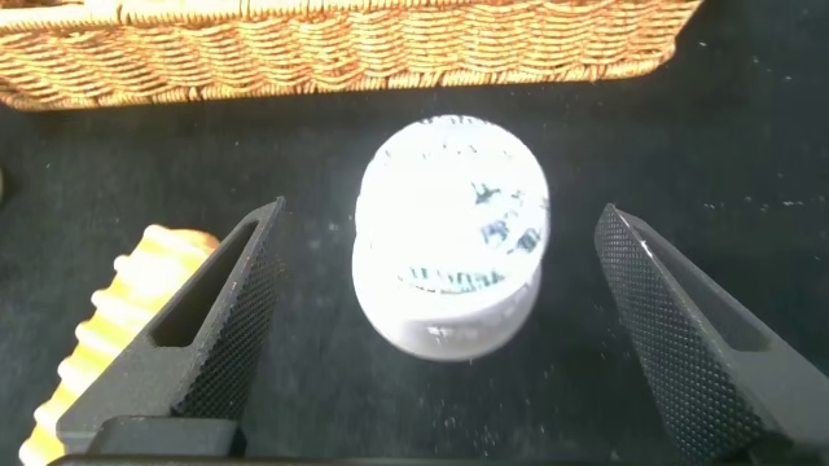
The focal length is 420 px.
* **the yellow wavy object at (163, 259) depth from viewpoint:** 185mm
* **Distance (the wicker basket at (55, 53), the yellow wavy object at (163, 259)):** 118mm
